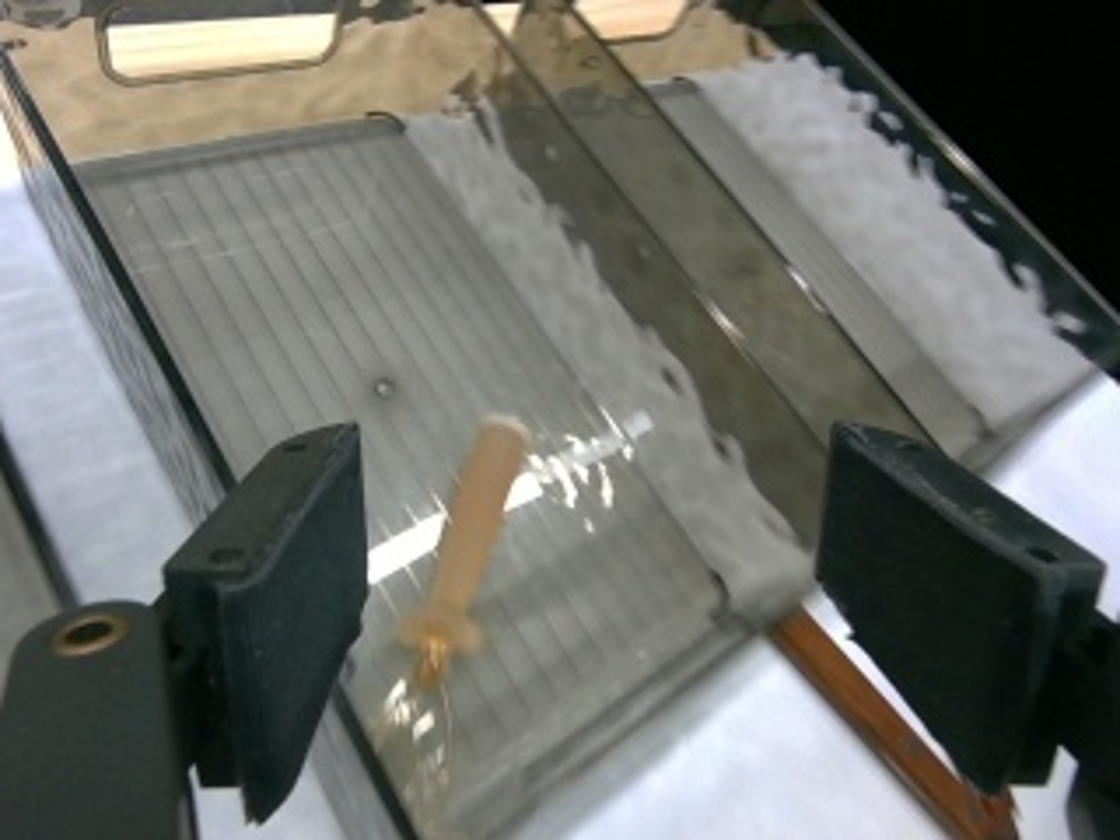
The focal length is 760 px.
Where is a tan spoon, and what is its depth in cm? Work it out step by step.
Position in the image: (439, 631)
Edge pixels: (423, 679), (521, 425)
Apparent span = sqrt((521 - 423)^2 + (679 - 425)^2) = 272 px
True span ≈ 9.0 cm
Distance from the camera = focal length * true span / apparent span = 760 * 9.0 / 272 = 25.1 cm
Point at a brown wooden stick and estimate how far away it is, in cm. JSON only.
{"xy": [873, 726], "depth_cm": 25.8}
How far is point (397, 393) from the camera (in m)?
0.27
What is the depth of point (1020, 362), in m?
0.35
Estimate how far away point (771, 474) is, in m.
0.24
